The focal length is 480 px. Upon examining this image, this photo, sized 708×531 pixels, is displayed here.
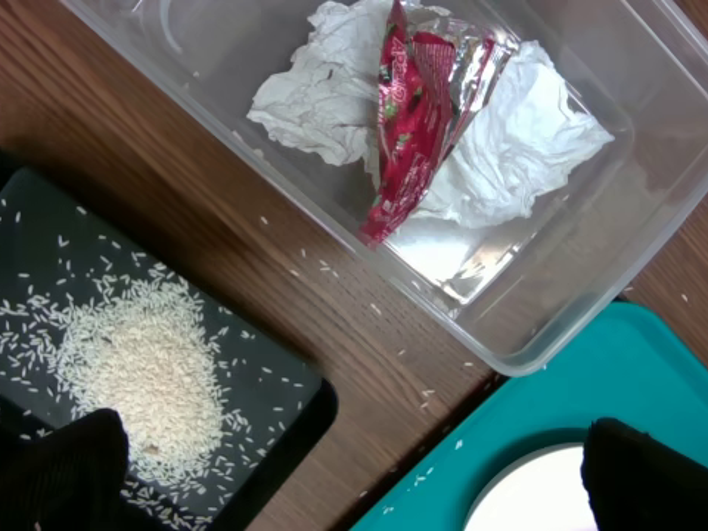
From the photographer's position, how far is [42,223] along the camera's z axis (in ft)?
1.022

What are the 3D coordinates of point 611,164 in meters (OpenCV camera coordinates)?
(0.176, -0.069, 0.326)

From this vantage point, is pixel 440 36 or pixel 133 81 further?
pixel 133 81

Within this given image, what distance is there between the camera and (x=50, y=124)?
0.307 meters

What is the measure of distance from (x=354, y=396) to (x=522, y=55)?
25.3 centimetres

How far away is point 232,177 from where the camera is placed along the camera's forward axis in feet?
1.051

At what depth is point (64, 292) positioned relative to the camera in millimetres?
320

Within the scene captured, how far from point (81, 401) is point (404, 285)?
0.785ft

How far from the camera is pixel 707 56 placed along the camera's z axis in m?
0.225

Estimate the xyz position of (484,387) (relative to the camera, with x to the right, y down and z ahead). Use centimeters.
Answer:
(9.8, 9.1, 35.9)

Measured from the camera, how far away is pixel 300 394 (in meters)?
0.345

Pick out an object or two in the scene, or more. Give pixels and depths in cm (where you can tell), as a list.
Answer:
- red wrapper (416, 102): 27.1 cm
- napkin (503, 133): 30.1 cm
- clear tub (651, 89)

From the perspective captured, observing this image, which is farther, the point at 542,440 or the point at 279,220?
the point at 542,440

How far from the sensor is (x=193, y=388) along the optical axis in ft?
1.109

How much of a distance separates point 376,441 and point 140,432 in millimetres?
170

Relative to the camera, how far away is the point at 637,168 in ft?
1.029

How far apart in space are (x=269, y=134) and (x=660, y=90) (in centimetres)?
23.2

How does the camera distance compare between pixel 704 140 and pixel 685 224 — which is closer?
pixel 704 140
